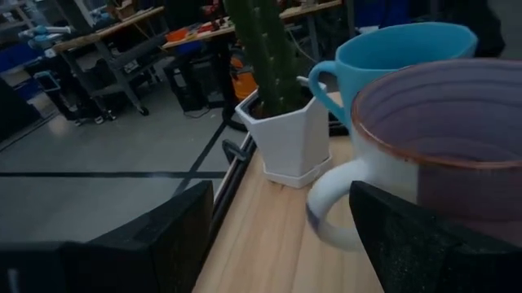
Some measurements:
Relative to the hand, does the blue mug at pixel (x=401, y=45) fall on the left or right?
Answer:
right
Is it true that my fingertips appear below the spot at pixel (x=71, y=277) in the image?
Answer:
no
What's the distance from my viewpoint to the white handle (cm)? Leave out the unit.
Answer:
11.9
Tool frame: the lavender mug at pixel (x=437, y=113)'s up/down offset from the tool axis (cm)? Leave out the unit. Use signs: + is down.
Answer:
-2.5
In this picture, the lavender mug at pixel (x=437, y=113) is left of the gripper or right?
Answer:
right
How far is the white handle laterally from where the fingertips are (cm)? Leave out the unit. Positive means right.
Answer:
2.0
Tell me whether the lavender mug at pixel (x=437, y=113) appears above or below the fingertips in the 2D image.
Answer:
above
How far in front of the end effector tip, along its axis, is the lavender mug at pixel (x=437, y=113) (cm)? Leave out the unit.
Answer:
4.6
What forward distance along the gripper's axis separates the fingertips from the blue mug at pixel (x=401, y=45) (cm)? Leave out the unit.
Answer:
13.0
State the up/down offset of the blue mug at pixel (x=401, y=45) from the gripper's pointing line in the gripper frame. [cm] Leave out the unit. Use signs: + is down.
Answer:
-6.1
